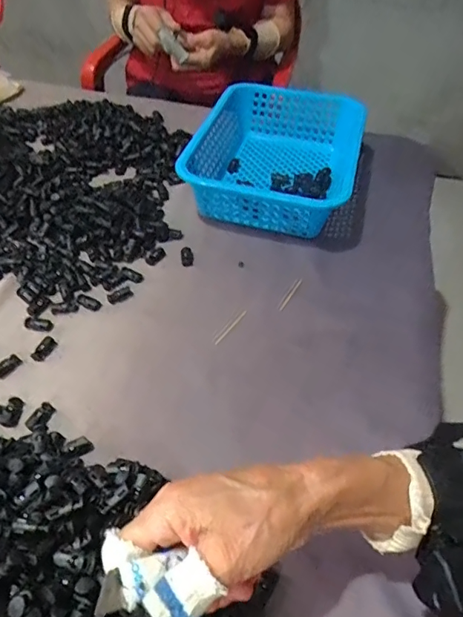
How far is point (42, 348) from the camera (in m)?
0.487
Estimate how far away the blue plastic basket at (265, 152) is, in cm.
67.8
